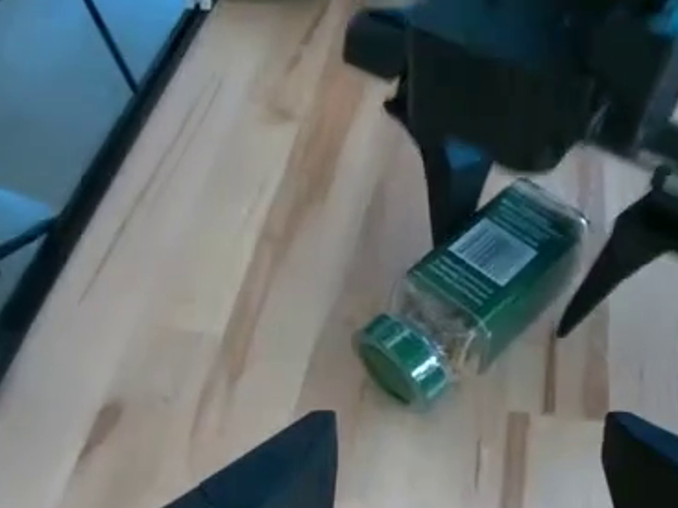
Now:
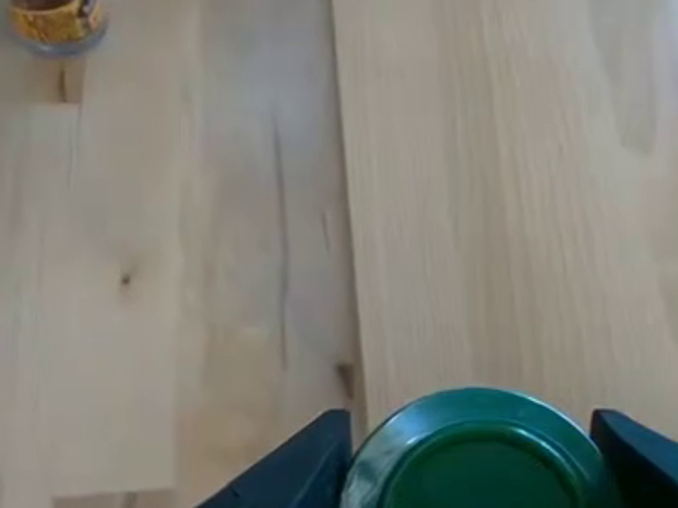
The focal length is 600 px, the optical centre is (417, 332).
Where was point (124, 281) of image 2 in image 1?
out of view
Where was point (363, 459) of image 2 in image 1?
moved
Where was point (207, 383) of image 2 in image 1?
out of view
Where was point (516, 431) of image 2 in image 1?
moved
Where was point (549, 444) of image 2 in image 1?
moved
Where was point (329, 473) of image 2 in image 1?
on the gripper
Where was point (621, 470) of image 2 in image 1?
on the gripper
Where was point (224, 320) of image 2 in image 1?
out of view
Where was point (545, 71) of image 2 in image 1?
out of view
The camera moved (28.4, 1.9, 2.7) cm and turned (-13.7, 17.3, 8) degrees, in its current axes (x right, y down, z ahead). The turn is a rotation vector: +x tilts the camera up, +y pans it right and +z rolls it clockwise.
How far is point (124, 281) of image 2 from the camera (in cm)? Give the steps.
In image 1: out of view, so can't triangulate
Depth ≈ 25.6 cm
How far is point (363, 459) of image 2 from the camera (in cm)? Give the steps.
In image 1: it moved, so can't triangulate
Depth ≈ 8.8 cm
